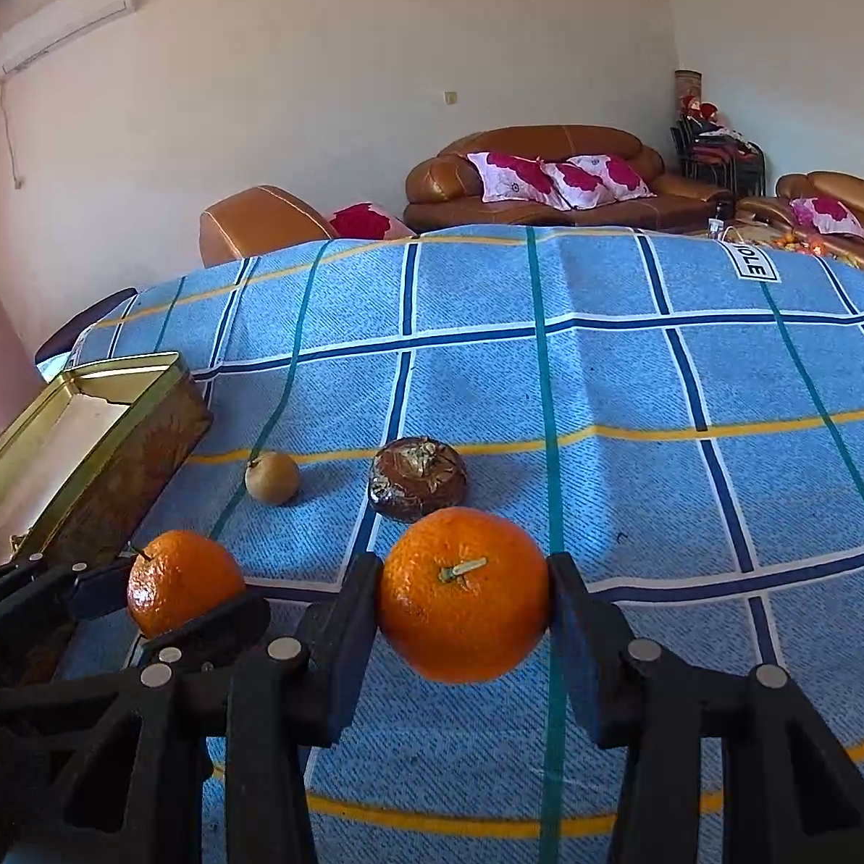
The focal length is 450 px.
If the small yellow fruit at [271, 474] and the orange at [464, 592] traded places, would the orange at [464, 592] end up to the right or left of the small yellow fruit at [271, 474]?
Left

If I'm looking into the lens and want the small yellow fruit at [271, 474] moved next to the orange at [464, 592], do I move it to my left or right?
Left

